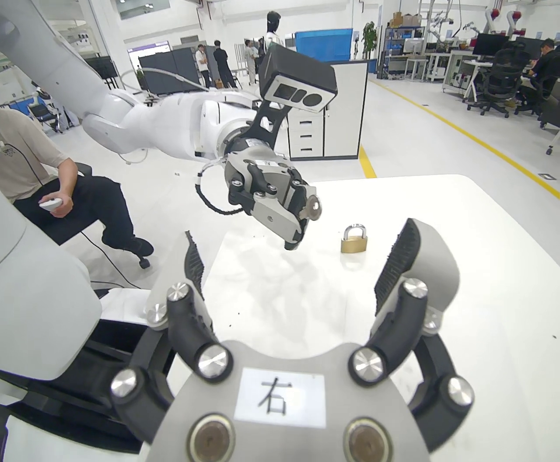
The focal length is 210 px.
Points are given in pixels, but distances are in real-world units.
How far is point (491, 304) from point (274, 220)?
32.9 cm

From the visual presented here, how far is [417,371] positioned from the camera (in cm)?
22.5

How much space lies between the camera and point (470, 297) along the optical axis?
28.3cm

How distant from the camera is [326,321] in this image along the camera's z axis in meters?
0.286

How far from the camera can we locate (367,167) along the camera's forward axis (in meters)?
2.188

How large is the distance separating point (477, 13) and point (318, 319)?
25.806 feet

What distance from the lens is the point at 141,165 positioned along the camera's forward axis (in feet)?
9.573

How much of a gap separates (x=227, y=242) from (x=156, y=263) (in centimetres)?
126.2

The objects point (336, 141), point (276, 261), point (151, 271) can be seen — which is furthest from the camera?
point (336, 141)

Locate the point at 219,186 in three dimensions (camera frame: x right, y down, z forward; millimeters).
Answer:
(-645, -335, 2104)

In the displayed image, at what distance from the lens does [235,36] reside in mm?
5359

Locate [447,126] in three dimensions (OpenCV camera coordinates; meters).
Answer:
(2.339, -1.336, 2.912)

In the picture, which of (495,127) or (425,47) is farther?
(425,47)

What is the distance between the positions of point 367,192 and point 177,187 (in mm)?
2232

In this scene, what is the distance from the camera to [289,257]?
15.24 inches

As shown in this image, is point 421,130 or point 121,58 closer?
point 421,130

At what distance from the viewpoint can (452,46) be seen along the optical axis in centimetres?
433.3

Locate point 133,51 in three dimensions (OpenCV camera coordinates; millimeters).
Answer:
(-4329, -4788, 5499)

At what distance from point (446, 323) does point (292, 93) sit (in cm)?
32.9

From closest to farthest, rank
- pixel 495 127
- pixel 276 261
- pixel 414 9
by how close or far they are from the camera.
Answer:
pixel 276 261 < pixel 495 127 < pixel 414 9

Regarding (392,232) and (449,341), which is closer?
(449,341)

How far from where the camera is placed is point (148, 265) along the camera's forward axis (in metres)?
1.388

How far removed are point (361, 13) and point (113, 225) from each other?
7.081 metres
